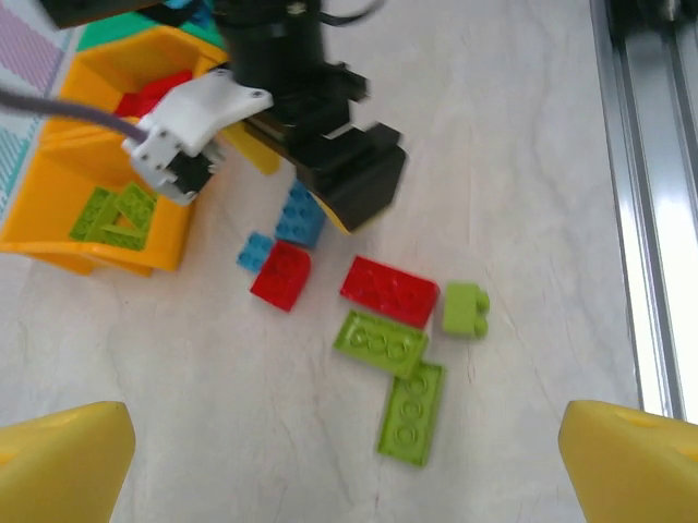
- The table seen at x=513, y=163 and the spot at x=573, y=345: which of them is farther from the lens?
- the table seen at x=513, y=163
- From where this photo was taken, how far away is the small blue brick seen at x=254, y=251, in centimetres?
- 35.7 centimetres
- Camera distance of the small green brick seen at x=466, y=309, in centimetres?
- 26.2 centimetres
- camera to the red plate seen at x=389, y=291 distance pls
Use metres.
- 0.297 metres
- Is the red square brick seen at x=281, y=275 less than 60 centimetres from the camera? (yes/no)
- yes
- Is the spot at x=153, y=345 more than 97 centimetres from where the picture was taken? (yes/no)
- no
